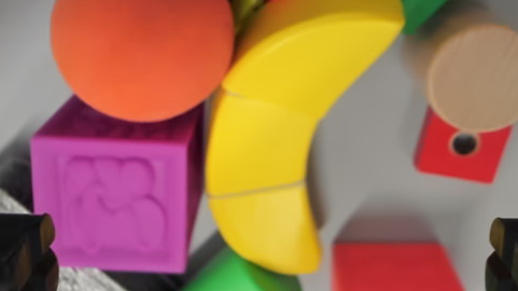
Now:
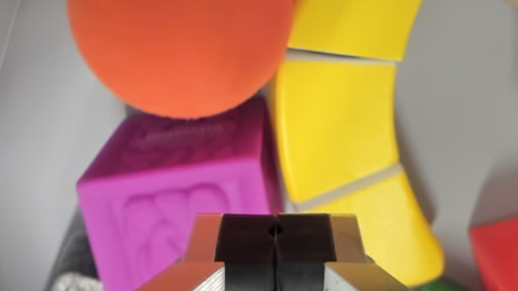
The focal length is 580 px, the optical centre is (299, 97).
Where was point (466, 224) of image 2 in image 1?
[331, 239]
